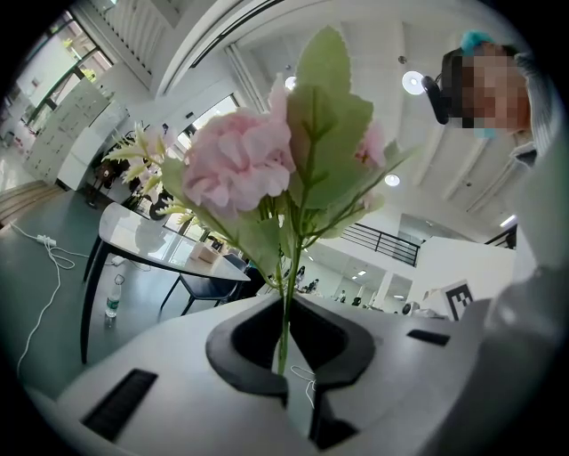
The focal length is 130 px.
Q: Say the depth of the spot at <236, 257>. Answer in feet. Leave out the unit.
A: 5.0
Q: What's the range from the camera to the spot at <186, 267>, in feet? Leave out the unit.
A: 2.1
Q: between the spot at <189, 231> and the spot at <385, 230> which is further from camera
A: spot at <385, 230>
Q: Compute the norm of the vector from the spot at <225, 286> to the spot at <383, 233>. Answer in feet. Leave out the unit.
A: 18.4
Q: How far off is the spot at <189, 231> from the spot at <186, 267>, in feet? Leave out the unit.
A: 13.1
